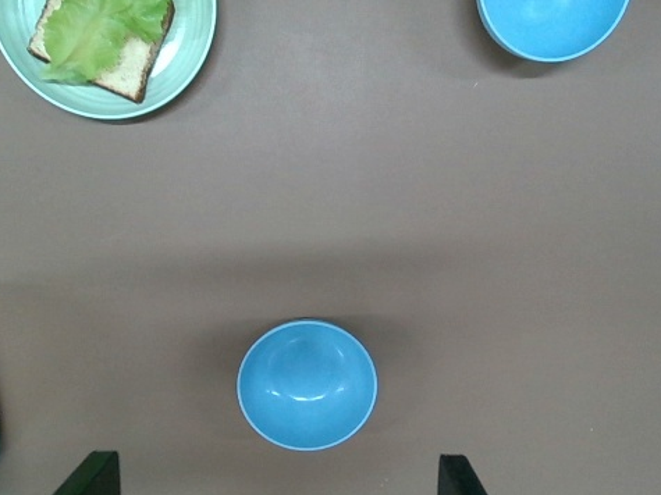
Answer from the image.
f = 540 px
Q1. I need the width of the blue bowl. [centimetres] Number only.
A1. 13.6

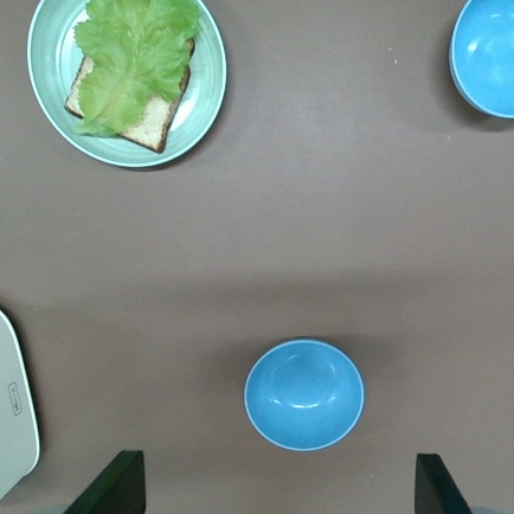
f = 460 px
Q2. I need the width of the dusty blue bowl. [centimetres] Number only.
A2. 13.5

